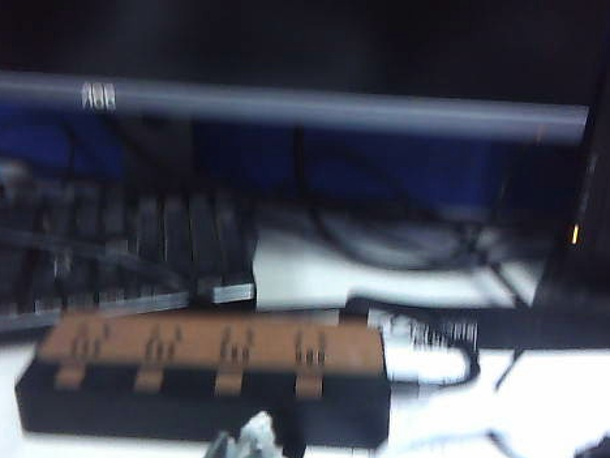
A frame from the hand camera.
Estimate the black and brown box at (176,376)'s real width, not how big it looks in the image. 0.074 metres
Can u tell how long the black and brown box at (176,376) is 0.191 metres
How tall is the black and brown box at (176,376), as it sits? 0.031 metres
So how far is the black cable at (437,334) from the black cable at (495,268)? 0.084 metres
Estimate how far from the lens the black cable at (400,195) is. 0.568 metres
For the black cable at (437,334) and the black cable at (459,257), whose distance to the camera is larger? The black cable at (459,257)
